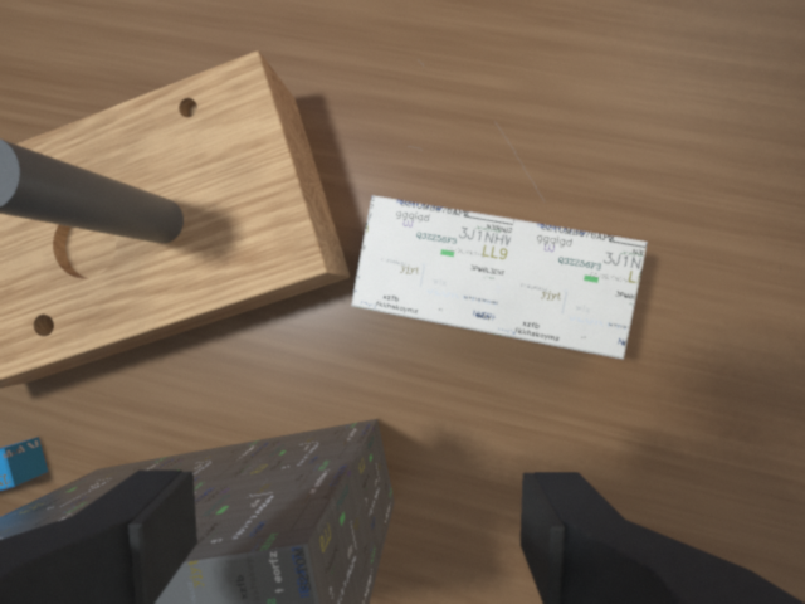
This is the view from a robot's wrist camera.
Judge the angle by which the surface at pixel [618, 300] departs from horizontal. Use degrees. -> 0
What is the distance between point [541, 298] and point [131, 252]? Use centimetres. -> 17.1
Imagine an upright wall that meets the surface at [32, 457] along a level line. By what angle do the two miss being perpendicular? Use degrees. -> 90
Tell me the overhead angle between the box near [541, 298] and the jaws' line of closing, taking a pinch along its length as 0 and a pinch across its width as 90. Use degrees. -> 11
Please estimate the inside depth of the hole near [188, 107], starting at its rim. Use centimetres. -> 0.6
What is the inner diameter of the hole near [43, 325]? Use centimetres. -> 1.0
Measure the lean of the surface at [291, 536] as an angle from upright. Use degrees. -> 0
